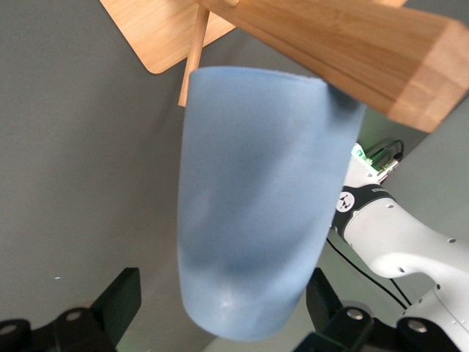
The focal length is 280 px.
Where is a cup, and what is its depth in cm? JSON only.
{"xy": [256, 213], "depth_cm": 10.0}
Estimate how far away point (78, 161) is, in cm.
40.2
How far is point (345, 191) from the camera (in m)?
0.51
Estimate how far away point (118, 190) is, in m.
0.46
